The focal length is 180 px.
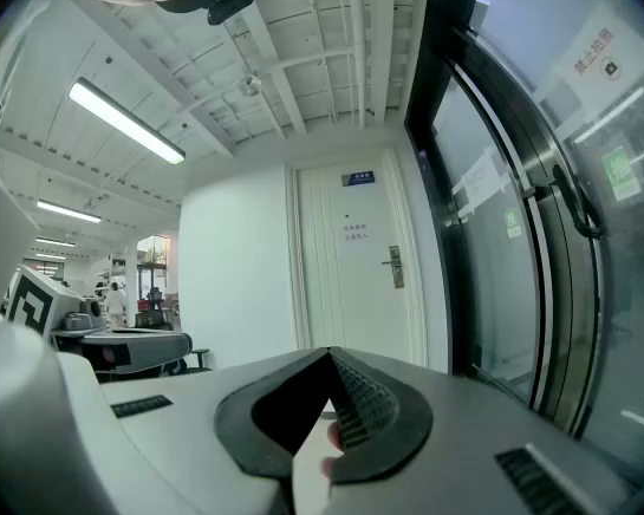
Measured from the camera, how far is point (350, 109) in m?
1.513

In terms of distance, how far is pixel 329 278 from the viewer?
4.771ft

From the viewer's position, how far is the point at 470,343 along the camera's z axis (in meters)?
1.065

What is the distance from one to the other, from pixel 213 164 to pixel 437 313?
109.21 inches

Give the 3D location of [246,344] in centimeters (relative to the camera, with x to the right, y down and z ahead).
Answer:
(-70.3, 79.8, 148.7)

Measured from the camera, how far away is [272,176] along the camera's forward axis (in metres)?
1.629

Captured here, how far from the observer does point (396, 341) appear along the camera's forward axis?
1.285 metres

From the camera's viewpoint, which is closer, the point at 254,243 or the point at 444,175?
the point at 444,175

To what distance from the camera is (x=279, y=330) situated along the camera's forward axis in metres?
1.440

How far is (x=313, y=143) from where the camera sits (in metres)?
1.592

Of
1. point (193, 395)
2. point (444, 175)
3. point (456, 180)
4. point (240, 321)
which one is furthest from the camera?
point (240, 321)

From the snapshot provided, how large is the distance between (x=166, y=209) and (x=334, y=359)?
3712mm

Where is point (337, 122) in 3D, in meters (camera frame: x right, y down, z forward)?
(0.147, -1.390, 1.578)

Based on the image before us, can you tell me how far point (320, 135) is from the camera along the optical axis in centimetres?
159.0

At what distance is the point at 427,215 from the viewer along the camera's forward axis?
1314 mm

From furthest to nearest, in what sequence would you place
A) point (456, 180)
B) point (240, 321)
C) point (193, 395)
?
1. point (240, 321)
2. point (456, 180)
3. point (193, 395)

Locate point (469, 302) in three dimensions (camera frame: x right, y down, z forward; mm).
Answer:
(1108, 340, 1079)

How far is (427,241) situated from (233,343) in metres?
1.948

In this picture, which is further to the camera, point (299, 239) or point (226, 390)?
point (299, 239)

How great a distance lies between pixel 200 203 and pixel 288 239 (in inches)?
48.31

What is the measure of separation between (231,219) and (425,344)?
6.817 ft

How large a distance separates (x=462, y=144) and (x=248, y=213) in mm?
1812

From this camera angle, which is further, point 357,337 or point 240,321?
point 240,321
